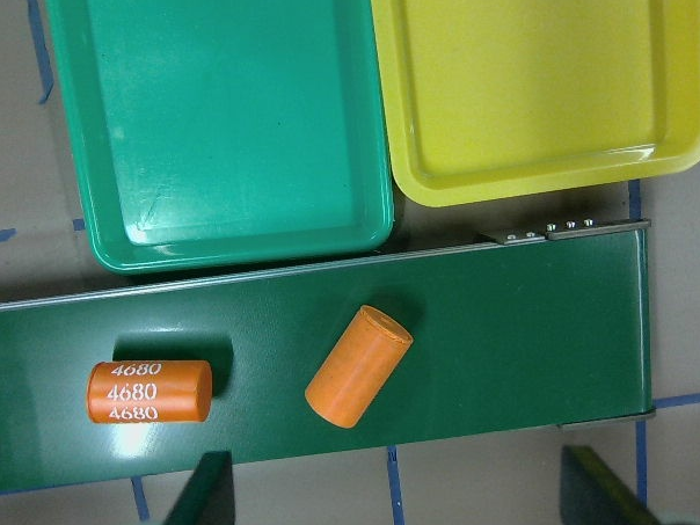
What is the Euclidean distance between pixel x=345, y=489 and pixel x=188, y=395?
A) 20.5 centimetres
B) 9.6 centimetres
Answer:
A
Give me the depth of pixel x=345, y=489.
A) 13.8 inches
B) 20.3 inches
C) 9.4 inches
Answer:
B
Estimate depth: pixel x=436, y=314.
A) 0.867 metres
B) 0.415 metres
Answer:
B
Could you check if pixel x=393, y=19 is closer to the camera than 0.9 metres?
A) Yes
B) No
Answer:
A
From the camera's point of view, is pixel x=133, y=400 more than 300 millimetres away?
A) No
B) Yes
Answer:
B
